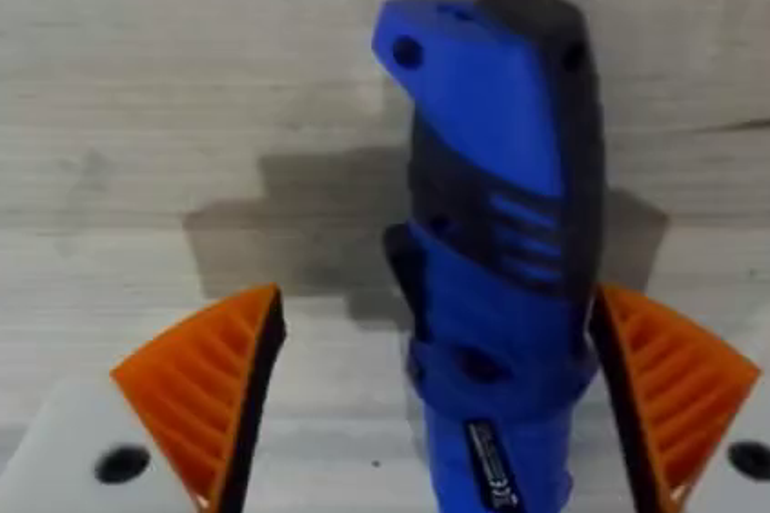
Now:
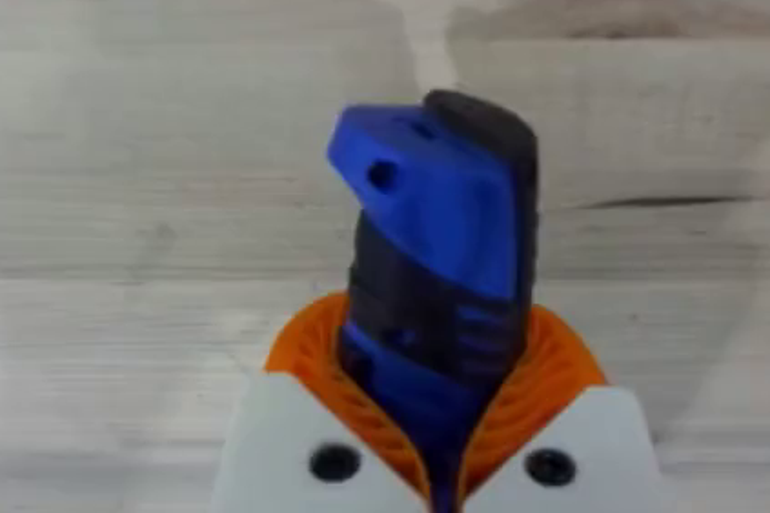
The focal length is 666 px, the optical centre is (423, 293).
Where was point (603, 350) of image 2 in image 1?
[703, 313]
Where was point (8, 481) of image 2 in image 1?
out of view
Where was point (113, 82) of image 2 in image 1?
out of view
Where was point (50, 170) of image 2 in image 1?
out of view
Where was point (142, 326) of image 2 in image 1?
[84, 287]
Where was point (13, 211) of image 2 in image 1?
out of view
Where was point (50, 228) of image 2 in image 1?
out of view
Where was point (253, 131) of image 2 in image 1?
[215, 13]
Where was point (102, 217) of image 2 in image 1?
[0, 144]
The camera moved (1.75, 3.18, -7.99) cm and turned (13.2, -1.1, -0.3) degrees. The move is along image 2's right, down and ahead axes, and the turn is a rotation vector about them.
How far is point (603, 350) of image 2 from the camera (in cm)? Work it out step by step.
Match in image 1: (703, 313)
Lens distortion: small
With the camera's turn undone = (703, 313) rotated by (-13.2, 1.1, 0.3) degrees = (728, 473)
Disparity in x = 728 - 603 = 125 px
Pixels from centre = 728 - 423 = 305 px
Depth = (focal length · move right - pixels from centre · move ahead) / disparity = (666 · 1.75 - 305 · (-7.99)) / 125 = (1165.5 - (-2436.95)) / 125 = 3602.45 / 125 = 28.8 cm
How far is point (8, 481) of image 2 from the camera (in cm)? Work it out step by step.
Match in image 1: out of view, so can't triangulate
Depth ≈ 33.3 cm
